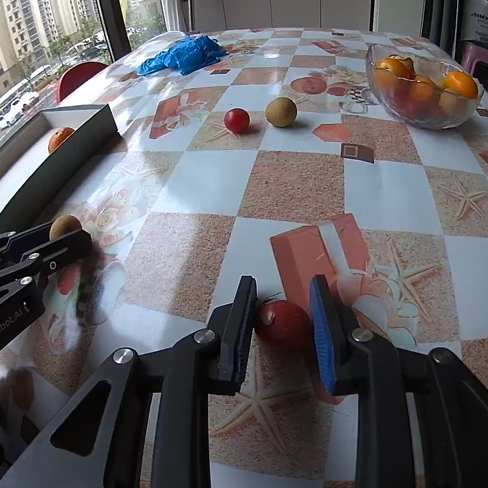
**Considering the location of the tan fruit at <282, 111>, what displacement along the camera's left/right, up/down and forward/back would the loose red tomato at <236, 120> need to reach it? I need it in centimetres. Use signs: + is left and down and forward.**
[-3.7, -0.6, -0.2]

**If the gripper fingers can only open to 6 centimetres, is the tan fruit at <282, 111> too wide to fit between them?**
no

